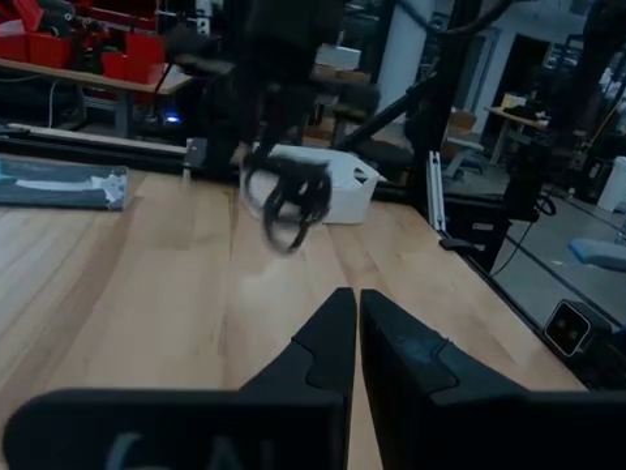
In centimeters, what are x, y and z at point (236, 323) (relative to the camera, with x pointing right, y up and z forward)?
(-6.8, -7.9, 38.1)

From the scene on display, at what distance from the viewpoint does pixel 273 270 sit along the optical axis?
0.477 m

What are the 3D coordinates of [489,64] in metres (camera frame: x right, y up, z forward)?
(1.825, 1.756, 4.297)

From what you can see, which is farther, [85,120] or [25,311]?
[85,120]

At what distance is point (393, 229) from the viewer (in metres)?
0.671

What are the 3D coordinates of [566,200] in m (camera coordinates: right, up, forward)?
(2.763, 0.375, 4.495)

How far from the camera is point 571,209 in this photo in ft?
14.579

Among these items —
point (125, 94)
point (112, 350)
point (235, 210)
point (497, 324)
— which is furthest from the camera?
point (125, 94)

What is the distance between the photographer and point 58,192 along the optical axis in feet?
1.812

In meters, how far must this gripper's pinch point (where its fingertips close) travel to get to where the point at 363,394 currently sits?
0.244

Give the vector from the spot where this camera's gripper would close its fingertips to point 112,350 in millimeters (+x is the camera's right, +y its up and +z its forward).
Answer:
(-165, -68, 214)

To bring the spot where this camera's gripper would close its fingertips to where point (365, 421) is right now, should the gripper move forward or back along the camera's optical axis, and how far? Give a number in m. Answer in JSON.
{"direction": "forward", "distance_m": 0.196}

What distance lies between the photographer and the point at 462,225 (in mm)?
825

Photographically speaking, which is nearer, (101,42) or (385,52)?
(101,42)

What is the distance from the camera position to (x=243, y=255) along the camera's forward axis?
501 mm

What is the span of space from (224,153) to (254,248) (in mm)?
252

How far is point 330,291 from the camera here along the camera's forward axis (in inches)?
18.11

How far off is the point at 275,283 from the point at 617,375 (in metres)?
0.332

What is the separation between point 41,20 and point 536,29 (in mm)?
4278

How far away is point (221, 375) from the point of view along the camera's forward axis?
32.0 cm

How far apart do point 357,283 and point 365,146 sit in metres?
0.339

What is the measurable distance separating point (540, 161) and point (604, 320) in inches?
18.88

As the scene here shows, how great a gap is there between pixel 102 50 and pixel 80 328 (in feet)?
7.054

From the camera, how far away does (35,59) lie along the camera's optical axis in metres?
1.905

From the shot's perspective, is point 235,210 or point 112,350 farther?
point 235,210

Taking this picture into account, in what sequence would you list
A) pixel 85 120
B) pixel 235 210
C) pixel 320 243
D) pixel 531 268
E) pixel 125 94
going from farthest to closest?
pixel 85 120 → pixel 531 268 → pixel 125 94 → pixel 235 210 → pixel 320 243

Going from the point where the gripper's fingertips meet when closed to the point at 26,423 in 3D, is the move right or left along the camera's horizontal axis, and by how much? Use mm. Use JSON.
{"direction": "left", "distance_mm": 36}
